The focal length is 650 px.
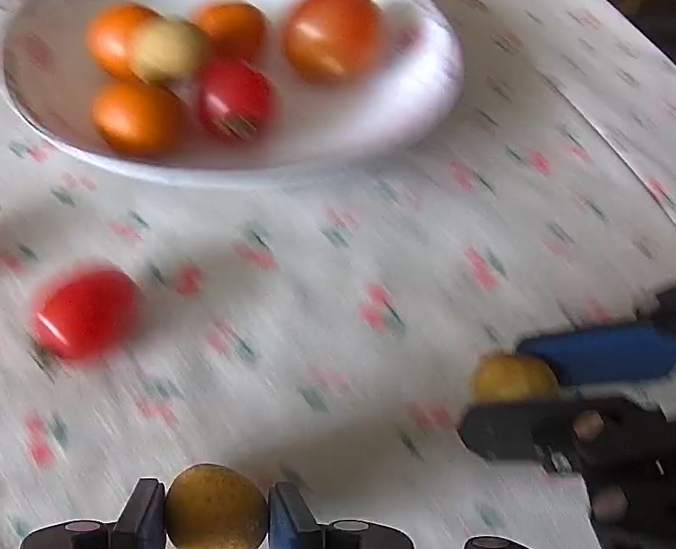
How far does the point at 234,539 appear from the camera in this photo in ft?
0.450

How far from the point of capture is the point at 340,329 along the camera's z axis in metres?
0.206

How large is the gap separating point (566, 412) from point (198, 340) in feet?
0.363

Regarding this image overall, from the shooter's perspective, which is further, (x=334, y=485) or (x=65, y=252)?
(x=65, y=252)

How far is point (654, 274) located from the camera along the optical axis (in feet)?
0.805

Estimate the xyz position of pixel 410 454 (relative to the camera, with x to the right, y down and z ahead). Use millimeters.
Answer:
(23, 53, 186)

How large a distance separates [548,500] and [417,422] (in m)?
0.049

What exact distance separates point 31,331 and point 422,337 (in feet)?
0.414

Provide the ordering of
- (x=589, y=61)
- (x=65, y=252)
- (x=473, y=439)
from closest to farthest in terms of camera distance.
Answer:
1. (x=473, y=439)
2. (x=65, y=252)
3. (x=589, y=61)

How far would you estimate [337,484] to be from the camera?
177 millimetres

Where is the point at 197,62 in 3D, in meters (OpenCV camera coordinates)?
(-0.048, -0.077, 0.220)

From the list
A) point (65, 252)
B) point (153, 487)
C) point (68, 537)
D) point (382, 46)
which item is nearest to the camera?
point (68, 537)

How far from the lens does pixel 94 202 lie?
22.1 cm

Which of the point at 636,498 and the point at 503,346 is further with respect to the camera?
the point at 503,346

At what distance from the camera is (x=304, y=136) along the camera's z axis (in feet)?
0.803

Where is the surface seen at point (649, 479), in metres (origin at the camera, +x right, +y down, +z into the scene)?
(0.064, 0.038, 0.114)

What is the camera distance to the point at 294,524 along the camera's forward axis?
0.382 feet

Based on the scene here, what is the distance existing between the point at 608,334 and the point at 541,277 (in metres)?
0.067

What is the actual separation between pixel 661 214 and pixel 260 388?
0.199m

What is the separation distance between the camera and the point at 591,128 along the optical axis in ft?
0.955

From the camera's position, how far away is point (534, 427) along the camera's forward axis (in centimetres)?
15.4

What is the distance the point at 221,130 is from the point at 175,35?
0.129 ft

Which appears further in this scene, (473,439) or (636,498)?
(473,439)
